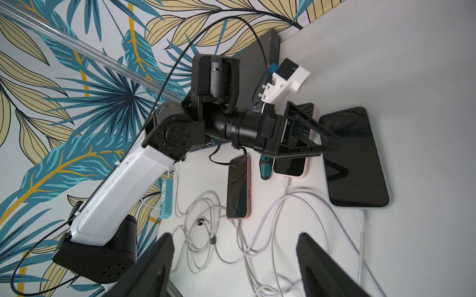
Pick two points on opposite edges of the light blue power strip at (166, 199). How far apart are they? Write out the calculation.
Actual size ≈ 16.3 cm
Opposite edges: (165, 218), (168, 178)
Size in pixels = √((168 - 165)² + (218 - 178)²) = 40 px
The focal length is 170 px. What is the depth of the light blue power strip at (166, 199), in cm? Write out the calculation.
Distance = focal length × actual size / size in pixels = 170 × 16.3 / 40 = 69.3 cm
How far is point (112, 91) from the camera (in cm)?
73.9
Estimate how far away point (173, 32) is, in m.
0.564
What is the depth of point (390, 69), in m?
0.268
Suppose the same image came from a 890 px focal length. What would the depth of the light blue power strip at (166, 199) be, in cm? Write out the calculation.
Distance = focal length × actual size / size in pixels = 890 × 16.3 / 40 = 362.7 cm
